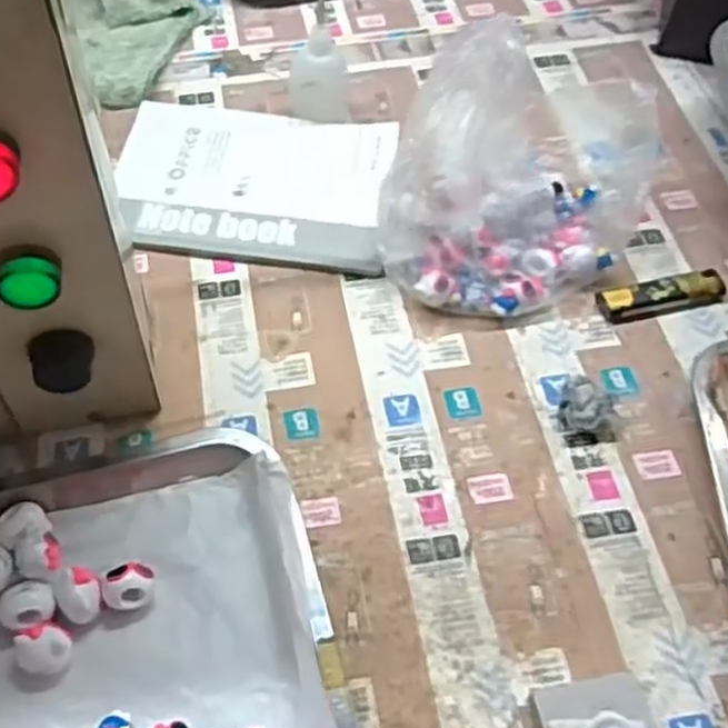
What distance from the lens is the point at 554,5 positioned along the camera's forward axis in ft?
2.34

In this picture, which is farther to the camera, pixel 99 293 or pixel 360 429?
pixel 360 429

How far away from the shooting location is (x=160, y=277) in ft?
1.76

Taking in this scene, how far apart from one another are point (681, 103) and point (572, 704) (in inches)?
18.12

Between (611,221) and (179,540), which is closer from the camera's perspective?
(179,540)

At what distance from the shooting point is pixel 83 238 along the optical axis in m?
0.35

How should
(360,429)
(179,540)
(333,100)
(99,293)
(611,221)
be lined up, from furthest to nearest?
1. (333,100)
2. (611,221)
3. (360,429)
4. (179,540)
5. (99,293)

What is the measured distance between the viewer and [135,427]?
47.7 cm

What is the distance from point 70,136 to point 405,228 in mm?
260

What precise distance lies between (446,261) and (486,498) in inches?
6.03

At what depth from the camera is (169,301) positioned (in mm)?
526

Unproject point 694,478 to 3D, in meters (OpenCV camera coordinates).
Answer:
(0.181, 0.062, 0.492)

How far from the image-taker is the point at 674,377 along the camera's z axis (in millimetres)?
525

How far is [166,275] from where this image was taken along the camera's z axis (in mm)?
537

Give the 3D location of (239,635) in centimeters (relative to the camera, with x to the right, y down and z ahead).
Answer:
(-6.2, 13.2, 41.6)

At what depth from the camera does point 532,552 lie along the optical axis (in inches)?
17.95

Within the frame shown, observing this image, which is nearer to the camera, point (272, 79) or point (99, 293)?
point (99, 293)

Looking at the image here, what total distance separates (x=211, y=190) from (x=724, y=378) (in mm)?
341

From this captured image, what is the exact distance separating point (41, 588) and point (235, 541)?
9.7 cm

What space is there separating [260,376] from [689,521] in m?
0.25

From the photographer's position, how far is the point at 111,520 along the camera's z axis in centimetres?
44.5

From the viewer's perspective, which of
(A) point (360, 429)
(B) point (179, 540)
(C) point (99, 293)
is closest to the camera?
(C) point (99, 293)

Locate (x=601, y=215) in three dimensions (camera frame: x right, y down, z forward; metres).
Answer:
(0.151, -0.097, 0.555)
